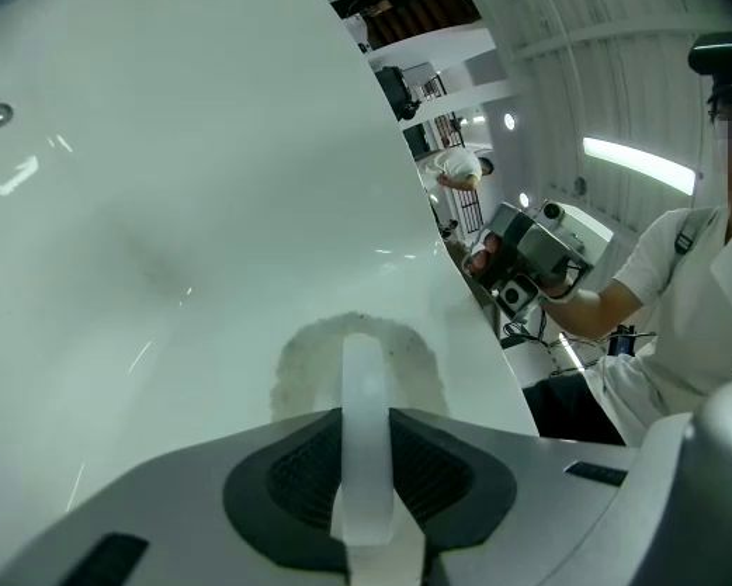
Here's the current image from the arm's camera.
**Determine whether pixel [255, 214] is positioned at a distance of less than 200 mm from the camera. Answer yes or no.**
no

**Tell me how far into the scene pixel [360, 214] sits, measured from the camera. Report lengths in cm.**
33.6

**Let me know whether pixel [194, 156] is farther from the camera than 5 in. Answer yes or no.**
yes

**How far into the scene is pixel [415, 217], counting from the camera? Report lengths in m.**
0.360

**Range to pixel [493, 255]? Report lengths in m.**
0.208

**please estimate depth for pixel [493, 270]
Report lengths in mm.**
224

